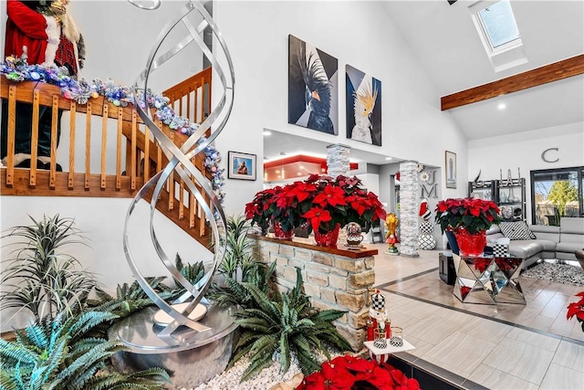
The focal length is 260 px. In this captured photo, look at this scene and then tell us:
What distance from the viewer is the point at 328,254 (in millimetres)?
1966

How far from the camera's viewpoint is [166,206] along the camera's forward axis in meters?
2.62

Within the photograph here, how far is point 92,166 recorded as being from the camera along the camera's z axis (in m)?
3.35

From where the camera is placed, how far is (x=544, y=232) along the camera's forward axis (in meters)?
5.68

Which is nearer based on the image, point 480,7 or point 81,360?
point 81,360

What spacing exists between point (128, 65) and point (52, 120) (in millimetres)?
2622

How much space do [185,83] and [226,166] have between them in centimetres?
140

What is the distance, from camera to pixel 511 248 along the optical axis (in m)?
4.54

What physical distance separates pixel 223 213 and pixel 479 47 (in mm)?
6938

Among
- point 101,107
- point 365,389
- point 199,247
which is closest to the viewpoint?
point 365,389

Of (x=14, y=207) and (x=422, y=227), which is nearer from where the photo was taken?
(x=14, y=207)

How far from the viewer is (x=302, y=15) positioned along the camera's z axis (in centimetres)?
414

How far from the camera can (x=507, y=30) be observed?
18.5ft

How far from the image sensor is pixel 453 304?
9.32 feet

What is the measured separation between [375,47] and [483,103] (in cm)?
348

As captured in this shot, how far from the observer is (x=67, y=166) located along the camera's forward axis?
3516 mm

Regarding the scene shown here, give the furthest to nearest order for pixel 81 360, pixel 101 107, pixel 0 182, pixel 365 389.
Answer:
pixel 101 107 → pixel 0 182 → pixel 81 360 → pixel 365 389

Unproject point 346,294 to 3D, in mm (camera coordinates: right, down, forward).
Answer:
(380, 697, 1842)

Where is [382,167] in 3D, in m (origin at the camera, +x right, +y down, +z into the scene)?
(2.72, -0.82, 7.88)

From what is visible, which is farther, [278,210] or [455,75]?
[455,75]

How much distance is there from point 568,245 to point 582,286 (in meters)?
2.09

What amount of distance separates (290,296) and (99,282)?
1628 mm

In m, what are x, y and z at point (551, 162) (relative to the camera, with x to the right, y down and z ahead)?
(6.53, -0.83, 6.61)
